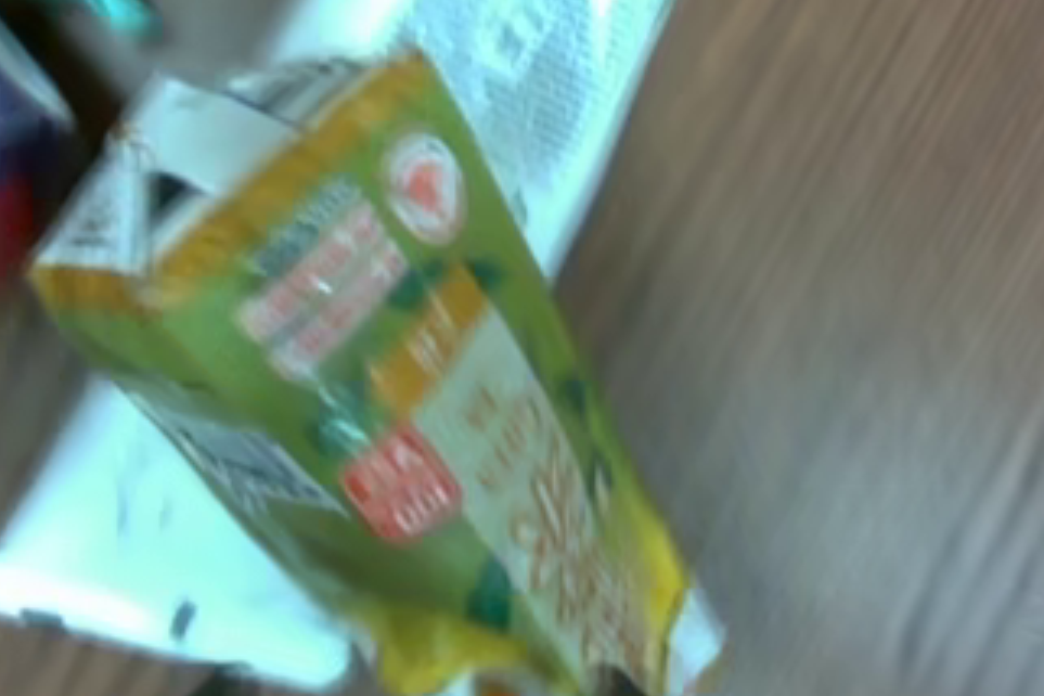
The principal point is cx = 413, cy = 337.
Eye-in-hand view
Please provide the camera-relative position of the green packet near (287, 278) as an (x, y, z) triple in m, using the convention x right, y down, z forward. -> (-0.016, -0.007, 0.131)
